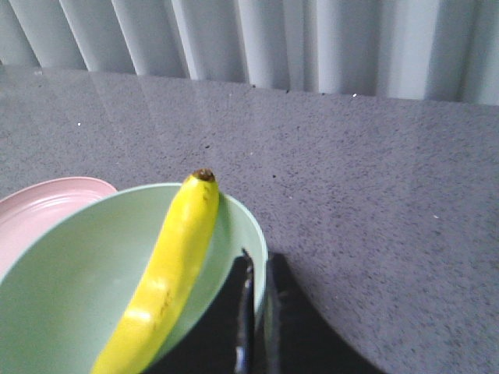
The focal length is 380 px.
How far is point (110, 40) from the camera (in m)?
0.78
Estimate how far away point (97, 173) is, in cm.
54.0
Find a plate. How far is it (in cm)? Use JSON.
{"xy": [40, 206], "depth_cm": 48.3}
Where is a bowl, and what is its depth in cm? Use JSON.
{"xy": [66, 292], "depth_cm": 31.3}
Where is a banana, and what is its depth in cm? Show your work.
Position in the image: (150, 317)
Opposite edges: (145, 269), (190, 290)
Apparent size = √((190 − 145)² + (290 − 269)²) = 50 px
Actual size ≈ 3.9 cm
Depth = focal length × actual size ÷ apparent size = 380 × 3.9 ÷ 50 = 29.6 cm
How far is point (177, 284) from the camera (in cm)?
29.6
